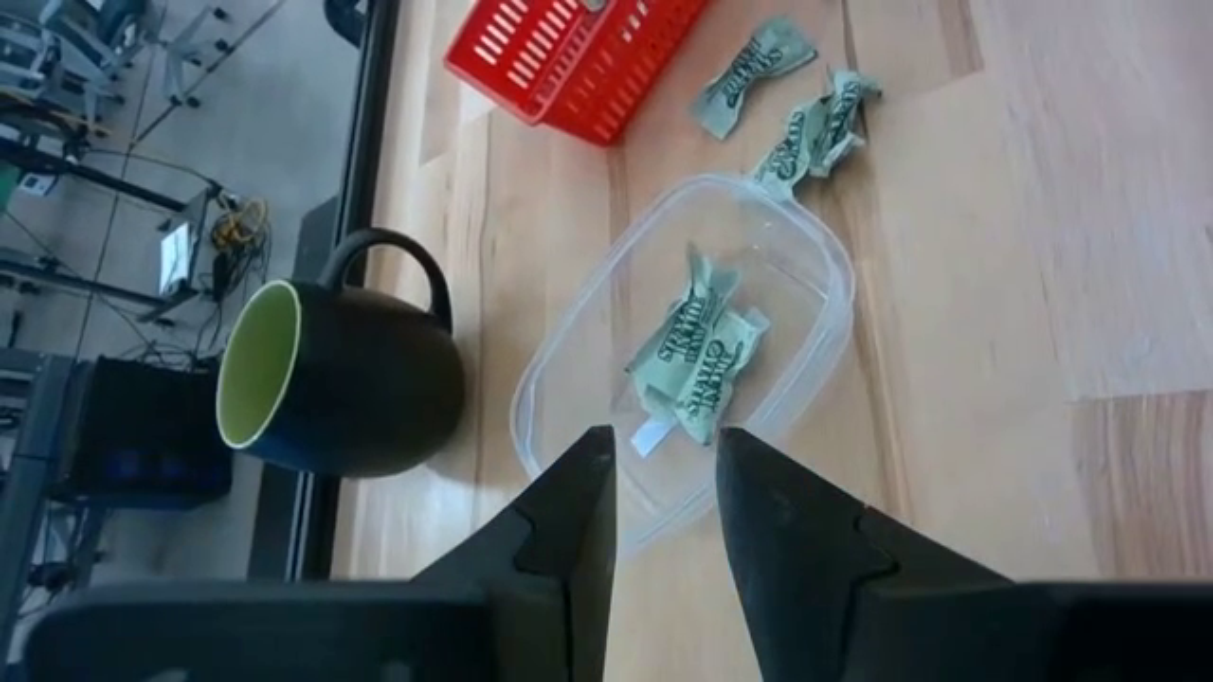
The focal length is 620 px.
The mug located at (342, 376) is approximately 12.0 centimetres in width.
